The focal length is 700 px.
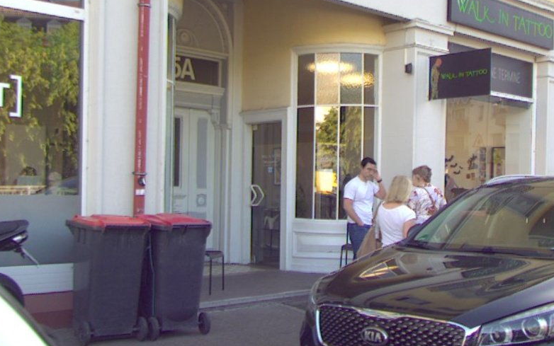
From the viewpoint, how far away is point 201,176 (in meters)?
11.3

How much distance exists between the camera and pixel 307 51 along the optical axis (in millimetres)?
10594

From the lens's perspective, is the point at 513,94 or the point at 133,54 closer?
the point at 133,54

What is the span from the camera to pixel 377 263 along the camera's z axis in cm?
429

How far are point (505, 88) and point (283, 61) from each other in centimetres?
386

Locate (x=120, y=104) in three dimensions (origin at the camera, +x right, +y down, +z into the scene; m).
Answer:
(-1.54, -0.65, 6.88)

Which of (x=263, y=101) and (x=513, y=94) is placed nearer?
(x=263, y=101)

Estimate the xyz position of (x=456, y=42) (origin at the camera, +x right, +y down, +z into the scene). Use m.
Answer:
(2.74, -1.91, 10.77)

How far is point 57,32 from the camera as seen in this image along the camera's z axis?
6776 millimetres

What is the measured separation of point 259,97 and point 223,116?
2.43 feet

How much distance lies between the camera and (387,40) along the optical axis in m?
10.2

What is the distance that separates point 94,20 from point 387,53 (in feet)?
15.6

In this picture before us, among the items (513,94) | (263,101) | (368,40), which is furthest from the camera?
(513,94)

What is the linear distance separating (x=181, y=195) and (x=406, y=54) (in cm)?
397

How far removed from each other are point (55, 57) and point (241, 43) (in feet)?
15.6

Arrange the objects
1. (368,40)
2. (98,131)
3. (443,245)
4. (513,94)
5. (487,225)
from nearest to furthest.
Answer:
(443,245) < (487,225) < (98,131) < (368,40) < (513,94)

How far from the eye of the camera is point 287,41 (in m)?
10.4

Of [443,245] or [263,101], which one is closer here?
[443,245]

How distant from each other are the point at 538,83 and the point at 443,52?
11.0ft

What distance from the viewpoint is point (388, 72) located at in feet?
33.3

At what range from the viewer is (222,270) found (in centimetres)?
969

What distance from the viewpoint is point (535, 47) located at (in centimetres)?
1198

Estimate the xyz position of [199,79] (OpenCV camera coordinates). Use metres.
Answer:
(-1.33, -1.53, 12.11)
